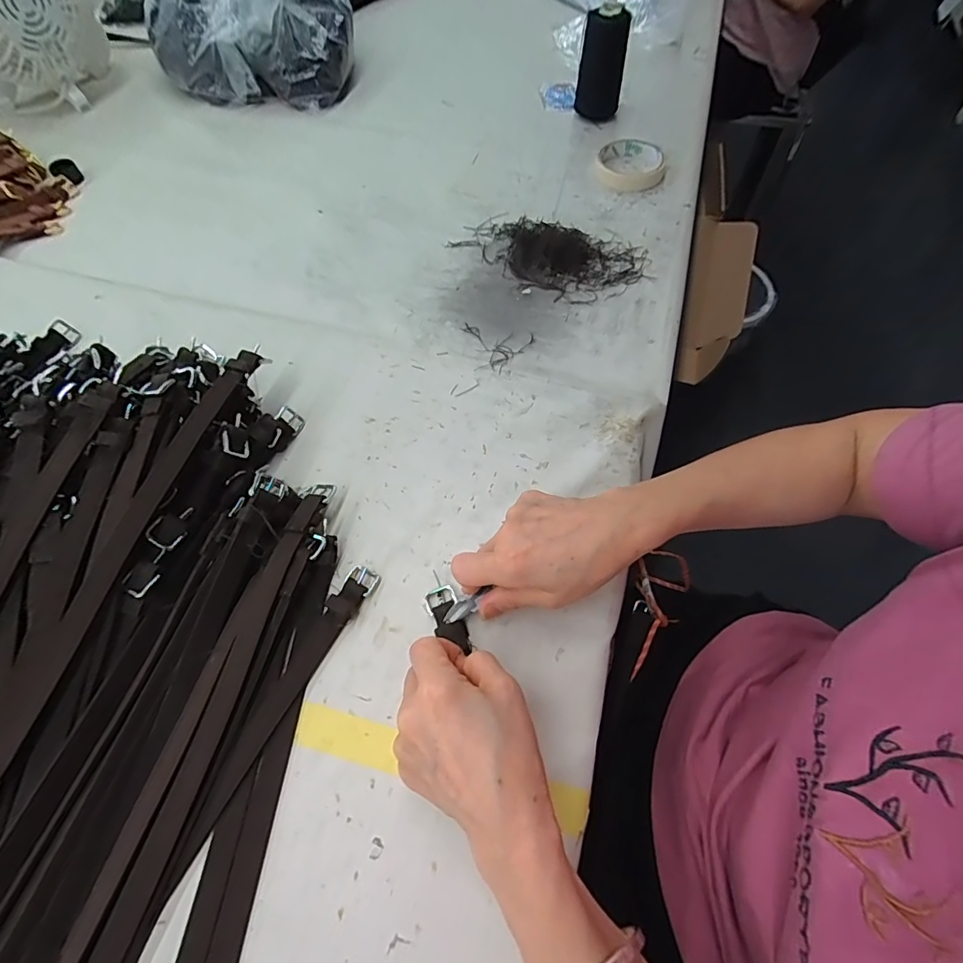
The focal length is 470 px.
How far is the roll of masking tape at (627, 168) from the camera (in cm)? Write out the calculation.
Endpoints: (596, 165), (665, 165)
True span ≈ 8.7 cm
Span in pixels = 665 - 596 = 69 px
Distance from the camera = focal length * true span / span in pixels = 470 * 8.7 / 69 = 59.3 cm
